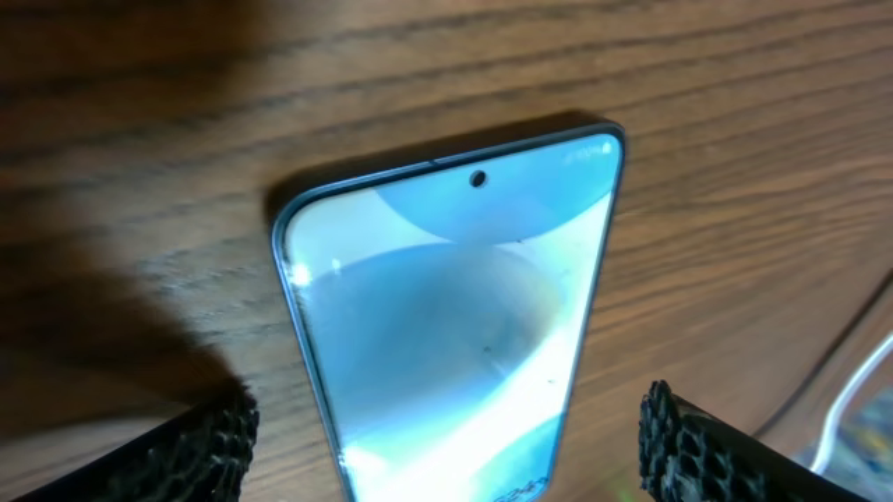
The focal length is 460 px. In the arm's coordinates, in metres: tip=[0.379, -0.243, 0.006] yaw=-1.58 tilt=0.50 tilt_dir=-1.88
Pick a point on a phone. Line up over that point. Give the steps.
Phone: pixel (438, 251)
Going straight down, the gripper lands at: (416, 367)
Gap right in the picture ≈ 0.006 m
Gap up in the picture ≈ 0.030 m
Picture right, in the arm's axes = (cos(yaw), sin(yaw)) = (cos(-1.58), sin(-1.58)) = (-0.009, -1.000)
Picture up, in the arm's axes = (-sin(yaw), cos(yaw)) = (1.000, -0.009)
Move = gap right × picture right + gap up × picture up = 0.006 × (-0.009, -1.000) + 0.030 × (1.000, -0.009) = (0.030, -0.006) m
Target = tip + move = (0.379, -0.243) + (0.030, -0.006) = (0.409, -0.249) m
Length of the move = √(0.030² + (-0.006)²) = 0.031 m
Lined up before the move (within 0.02 m)? 0.031 ≥ 0.02, so no
